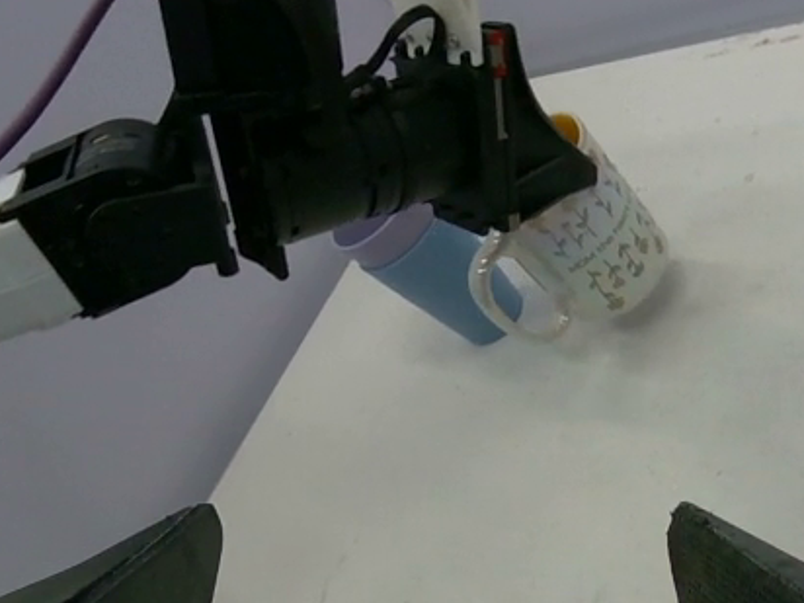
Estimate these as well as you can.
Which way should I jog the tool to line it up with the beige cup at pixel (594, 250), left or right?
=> right
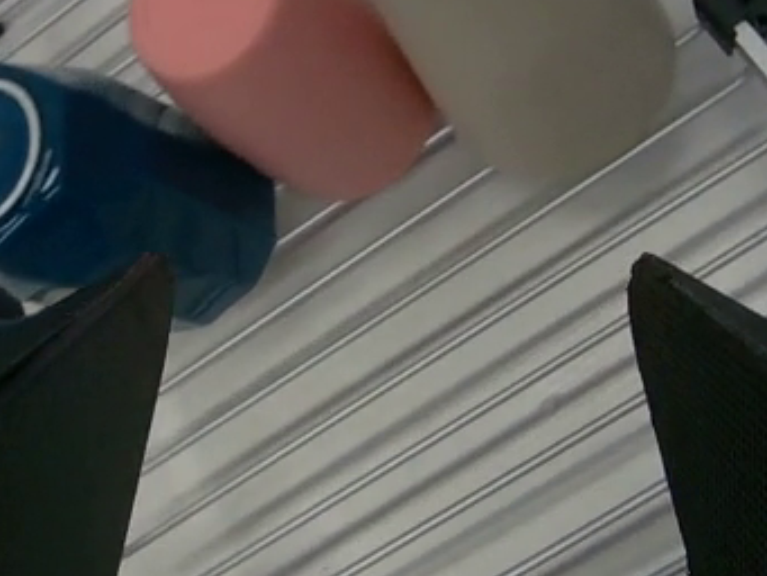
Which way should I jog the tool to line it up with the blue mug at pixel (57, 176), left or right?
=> left
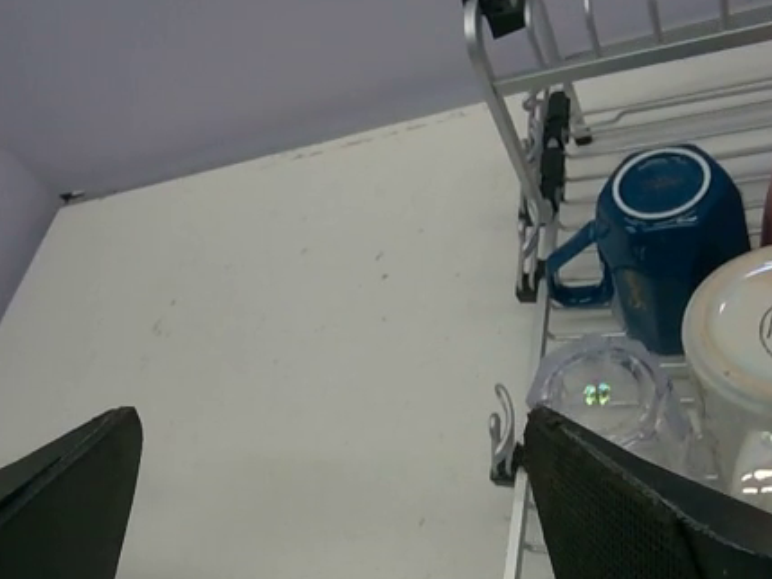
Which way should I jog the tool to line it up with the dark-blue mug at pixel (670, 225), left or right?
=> right
